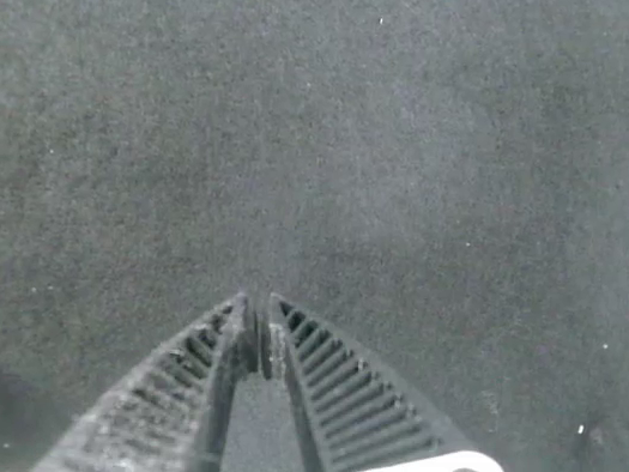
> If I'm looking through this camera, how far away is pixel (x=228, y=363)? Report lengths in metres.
Depth: 0.109 metres.
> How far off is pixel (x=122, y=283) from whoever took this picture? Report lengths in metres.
0.168 metres, roughly.
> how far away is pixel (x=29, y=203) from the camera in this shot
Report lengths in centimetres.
That's 16.8 centimetres.
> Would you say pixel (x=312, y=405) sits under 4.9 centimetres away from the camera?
No
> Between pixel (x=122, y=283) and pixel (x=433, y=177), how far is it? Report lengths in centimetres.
Roughly 11.1 centimetres.
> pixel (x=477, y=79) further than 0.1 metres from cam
Yes
